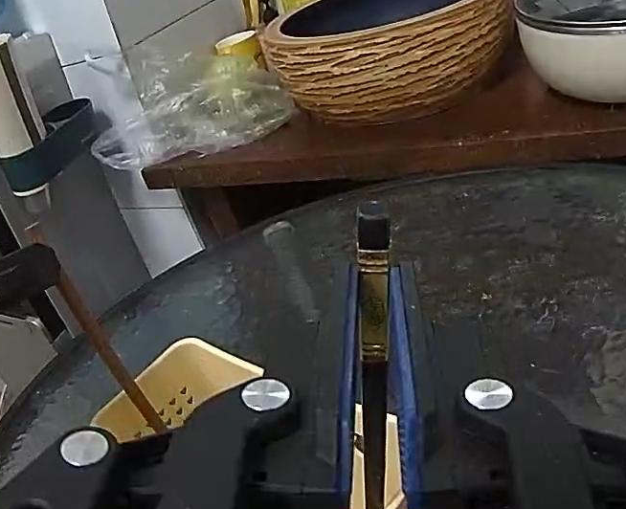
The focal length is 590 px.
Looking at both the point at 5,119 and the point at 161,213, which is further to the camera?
the point at 161,213

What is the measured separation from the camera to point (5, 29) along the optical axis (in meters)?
0.90

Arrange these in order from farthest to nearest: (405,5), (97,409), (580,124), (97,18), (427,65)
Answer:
(405,5)
(97,18)
(427,65)
(580,124)
(97,409)

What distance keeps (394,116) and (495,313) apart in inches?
15.66

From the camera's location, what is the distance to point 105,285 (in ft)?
3.60

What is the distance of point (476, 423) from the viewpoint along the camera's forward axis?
7.9 centimetres

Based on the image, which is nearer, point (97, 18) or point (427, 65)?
point (427, 65)

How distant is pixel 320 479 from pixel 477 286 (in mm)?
438

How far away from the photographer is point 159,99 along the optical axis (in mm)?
913

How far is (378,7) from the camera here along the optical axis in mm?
959

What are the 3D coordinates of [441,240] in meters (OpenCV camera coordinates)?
(0.123, -0.012, 0.559)

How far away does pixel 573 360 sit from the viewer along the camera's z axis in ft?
1.28

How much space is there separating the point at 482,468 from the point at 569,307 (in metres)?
0.40

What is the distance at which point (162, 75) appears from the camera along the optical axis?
89.8 centimetres

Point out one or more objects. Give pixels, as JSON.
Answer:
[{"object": "brown chopstick", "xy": [97, 331]}, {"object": "gold band", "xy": [374, 312]}]

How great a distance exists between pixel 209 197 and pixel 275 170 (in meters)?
0.17

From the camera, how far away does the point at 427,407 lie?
0.276 feet

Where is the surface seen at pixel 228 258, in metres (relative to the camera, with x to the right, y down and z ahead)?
(-0.092, 0.006, 0.645)
